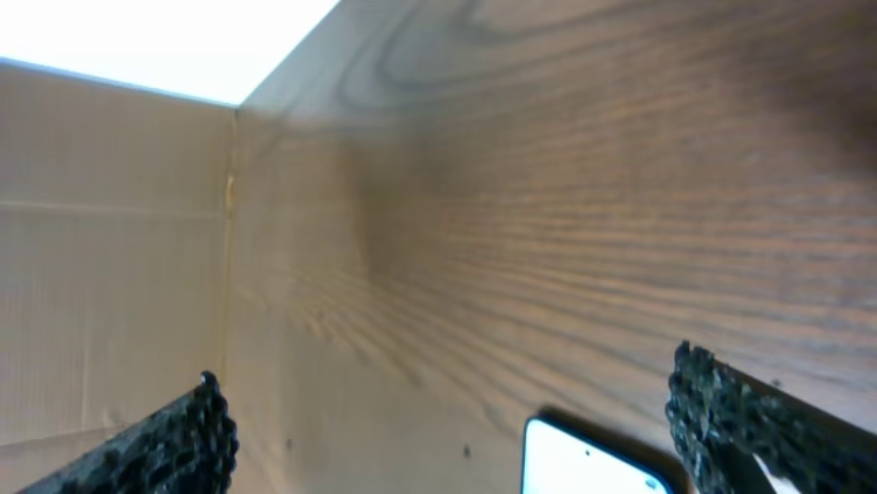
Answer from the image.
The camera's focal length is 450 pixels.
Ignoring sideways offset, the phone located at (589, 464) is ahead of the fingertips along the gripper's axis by 0.064 metres.
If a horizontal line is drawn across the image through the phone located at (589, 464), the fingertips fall above it.
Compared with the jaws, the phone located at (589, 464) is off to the right.
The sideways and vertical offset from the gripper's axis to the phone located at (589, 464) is 0.068 metres right and 0.096 metres down.
